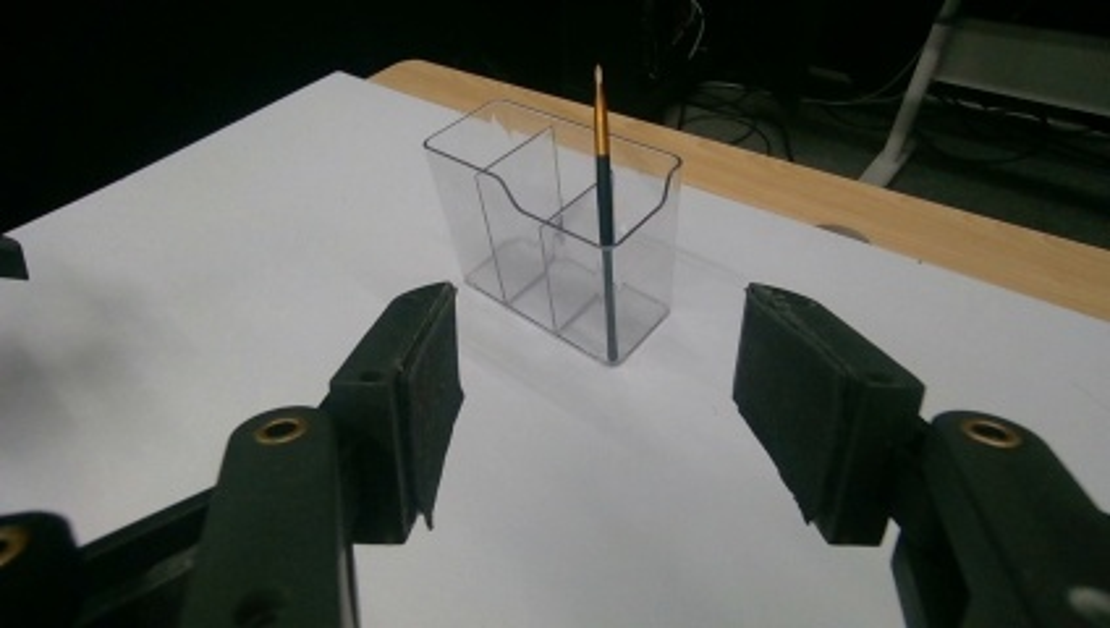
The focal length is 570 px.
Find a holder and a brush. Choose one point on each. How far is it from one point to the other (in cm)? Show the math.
Holder: at (556, 247), depth ≈ 27.6 cm
Brush: at (603, 197), depth ≈ 29.3 cm
Offset across the image ≈ 3.7 cm
Depth offset = 29.3 − 27.6 = 1.7 cm
Total distance = √(offset across the image² + depth offset²) = √(3.7² + 1.7²) = 4.1 cm
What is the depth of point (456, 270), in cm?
38.8
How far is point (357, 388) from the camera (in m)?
0.071
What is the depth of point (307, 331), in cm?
36.2
